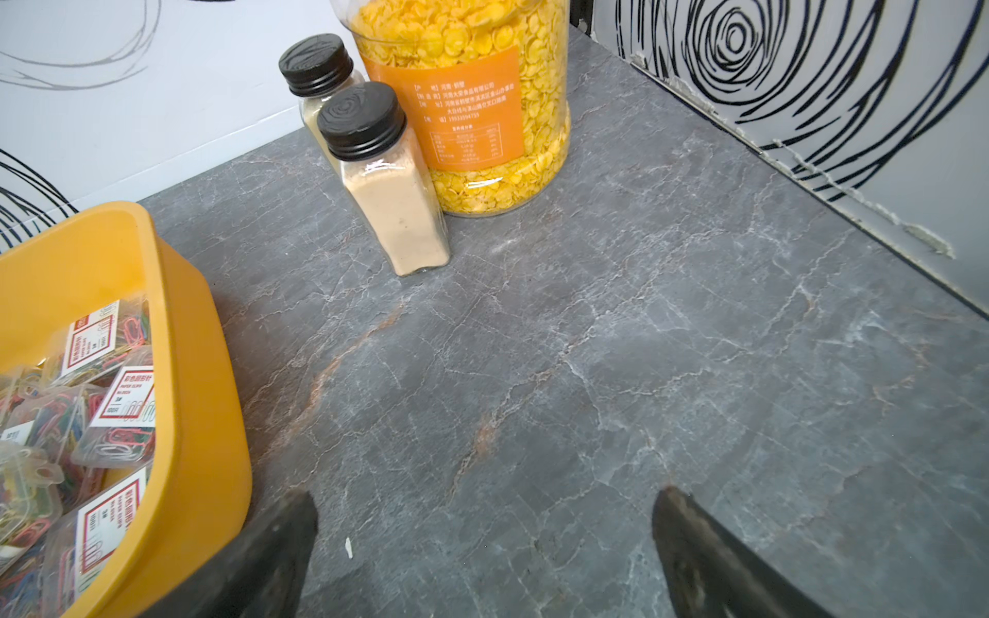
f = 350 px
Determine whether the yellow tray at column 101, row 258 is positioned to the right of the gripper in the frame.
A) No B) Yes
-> A) No
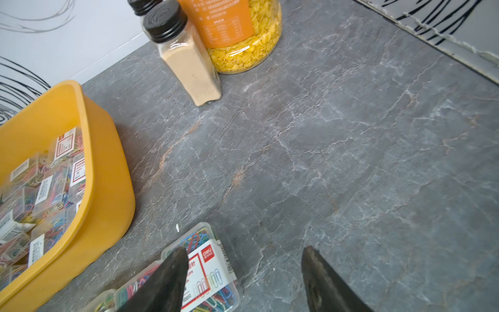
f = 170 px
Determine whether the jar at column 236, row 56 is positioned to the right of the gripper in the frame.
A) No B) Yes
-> A) No
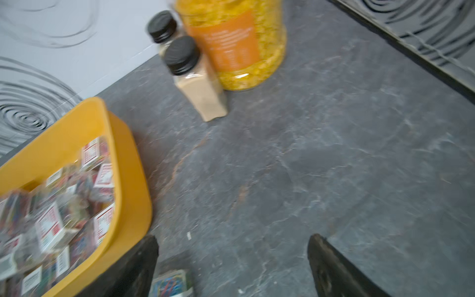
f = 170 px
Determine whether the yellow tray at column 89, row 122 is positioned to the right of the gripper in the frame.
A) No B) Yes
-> A) No
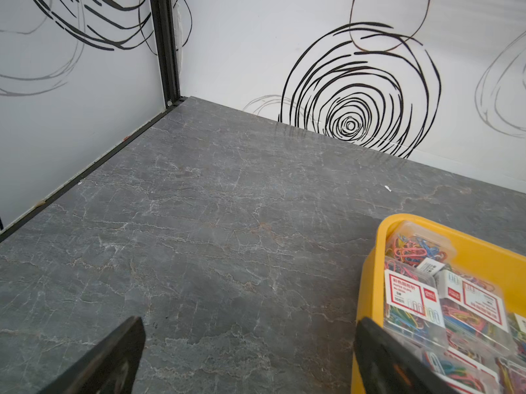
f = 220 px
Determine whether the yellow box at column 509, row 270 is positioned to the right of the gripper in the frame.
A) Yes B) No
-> A) Yes
